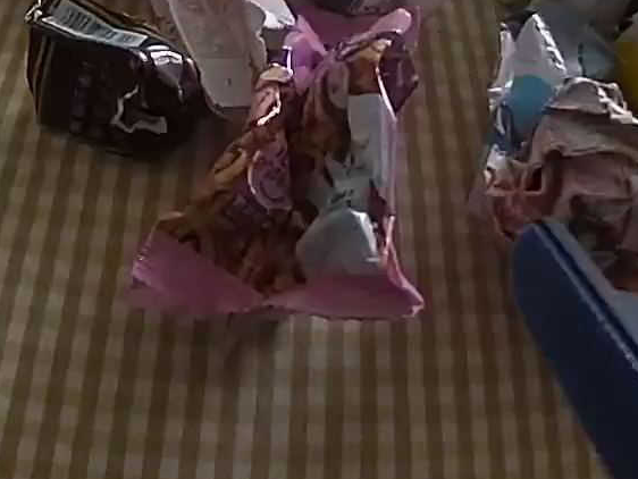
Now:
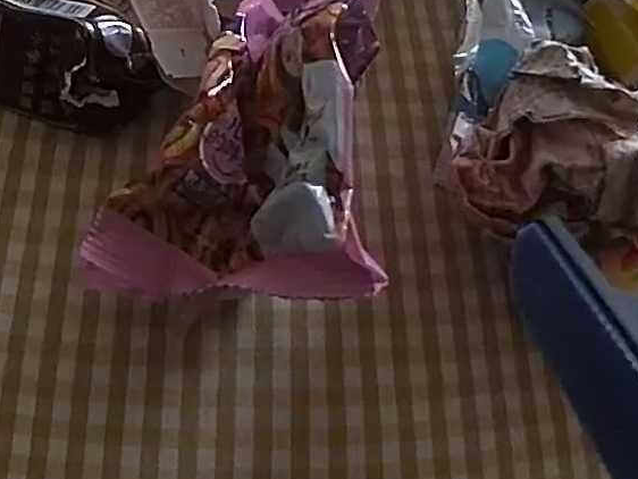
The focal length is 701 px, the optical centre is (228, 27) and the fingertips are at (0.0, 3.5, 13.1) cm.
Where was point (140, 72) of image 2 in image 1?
[188, 100]
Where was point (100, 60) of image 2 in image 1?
[151, 88]
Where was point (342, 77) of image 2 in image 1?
[386, 110]
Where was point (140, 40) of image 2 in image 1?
[189, 69]
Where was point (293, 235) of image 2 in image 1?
[336, 259]
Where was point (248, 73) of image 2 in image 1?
[293, 103]
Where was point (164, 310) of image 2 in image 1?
[207, 328]
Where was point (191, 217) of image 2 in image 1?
[237, 240]
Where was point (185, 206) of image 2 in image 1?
[233, 229]
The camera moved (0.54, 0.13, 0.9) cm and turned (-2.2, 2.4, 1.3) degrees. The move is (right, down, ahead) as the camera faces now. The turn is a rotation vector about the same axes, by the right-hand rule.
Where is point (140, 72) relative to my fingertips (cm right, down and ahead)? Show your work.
Same point in image 1: (188, 100)
Lens distortion: small
Without the rotation = (188, 100) rotated by (2.2, -2.4, -1.3) degrees = (160, 74)
Shift in x = 160 - 140 = 20 px
Pixels from centre = 160 - 228 = -68 px
Depth = (focal length * move right - pixels from centre * move ahead) / shift = (701 * 0.54 - (-68) * 0.9) / 20 = (378.54 - (-61.2)) / 20 = 439.74 / 20 = 22.0 cm
Right of the camera = (x - centre x) * depth / focal length = (140 - 228) * 22.0 / 701 = -2.8 cm
Down from the camera = (y - centre y) * depth / focal length = (72 - 27) * 22.0 / 701 = 1.4 cm
From the fingertips = (right, down, depth) - fingertips = (-2.8, 1.4, 22.0) - (0.0, 3.5, 13.1) = (-2.8, -2.1, 8.9) cm
Between the fingers? no
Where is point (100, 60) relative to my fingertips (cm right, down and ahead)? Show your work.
Same point in image 1: (151, 88)
Lens distortion: small
Without the rotation = (151, 88) rotated by (2.2, -2.4, -1.3) degrees = (122, 63)
Shift in x = 122 - 100 = 22 px
Pixels from centre = 122 - 228 = -106 px
Depth = (focal length * move right - pixels from centre * move ahead) / shift = (701 * 0.54 - (-106) * 0.9) / 22 = (378.54 - (-95.4)) / 22 = 473.94 / 22 = 21.5 cm
Right of the camera = (x - centre x) * depth / focal length = (100 - 228) * 21.5 / 701 = -3.9 cm
Down from the camera = (y - centre y) * depth / focal length = (60 - 27) * 21.5 / 701 = 1.0 cm
From the fingertips = (right, down, depth) - fingertips = (-3.9, 1.0, 21.5) - (0.0, 3.5, 13.1) = (-3.9, -2.5, 8.4) cm
Between the fingers? no
